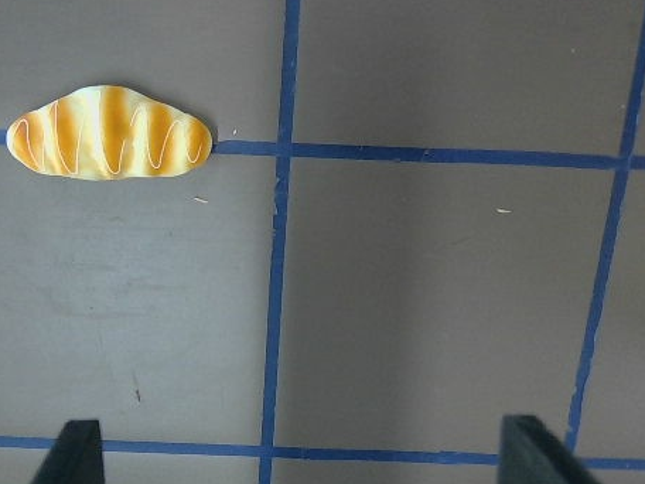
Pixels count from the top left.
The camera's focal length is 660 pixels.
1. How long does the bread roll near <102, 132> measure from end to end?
Looks like 13.3 centimeters.
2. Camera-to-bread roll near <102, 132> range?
42.6 centimeters.
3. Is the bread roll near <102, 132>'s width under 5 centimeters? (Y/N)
N
